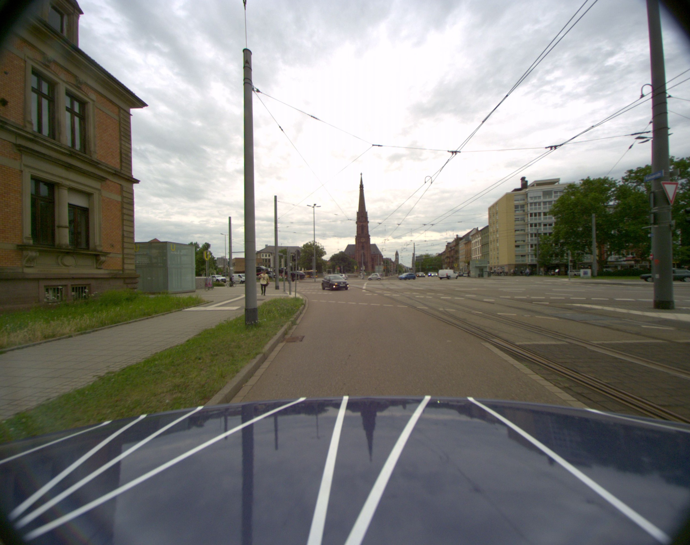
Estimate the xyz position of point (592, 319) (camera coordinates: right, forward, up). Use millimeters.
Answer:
(7434, 7311, -1343)

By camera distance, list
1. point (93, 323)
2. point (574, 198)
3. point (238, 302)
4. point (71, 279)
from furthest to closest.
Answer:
point (574, 198), point (238, 302), point (71, 279), point (93, 323)

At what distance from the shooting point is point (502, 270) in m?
70.5

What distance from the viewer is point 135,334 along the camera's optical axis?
21.2 feet

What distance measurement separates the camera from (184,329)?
23.3 feet

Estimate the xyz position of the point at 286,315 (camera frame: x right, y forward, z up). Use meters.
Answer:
(-2.15, 8.77, -1.45)

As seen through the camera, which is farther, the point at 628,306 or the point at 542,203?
the point at 542,203

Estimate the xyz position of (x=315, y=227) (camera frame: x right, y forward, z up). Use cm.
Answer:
(-588, 4559, 902)

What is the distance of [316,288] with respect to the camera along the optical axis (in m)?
27.0

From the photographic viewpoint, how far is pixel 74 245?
10.6 metres

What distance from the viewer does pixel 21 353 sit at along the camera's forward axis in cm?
478

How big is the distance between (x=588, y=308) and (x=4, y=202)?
69.2 ft

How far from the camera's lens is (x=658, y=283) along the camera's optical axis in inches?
307

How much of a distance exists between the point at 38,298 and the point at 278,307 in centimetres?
886

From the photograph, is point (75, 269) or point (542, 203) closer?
point (75, 269)

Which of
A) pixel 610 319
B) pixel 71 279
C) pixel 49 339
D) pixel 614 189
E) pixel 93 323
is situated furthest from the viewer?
pixel 614 189

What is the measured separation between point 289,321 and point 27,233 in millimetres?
10230

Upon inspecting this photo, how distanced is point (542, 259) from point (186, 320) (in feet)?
213

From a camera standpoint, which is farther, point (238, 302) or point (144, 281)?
point (144, 281)

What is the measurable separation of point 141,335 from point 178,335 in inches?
36.2

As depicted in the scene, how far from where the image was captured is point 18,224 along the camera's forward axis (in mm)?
8567

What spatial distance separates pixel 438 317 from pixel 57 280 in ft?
47.4

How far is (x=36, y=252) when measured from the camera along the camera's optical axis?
880 cm
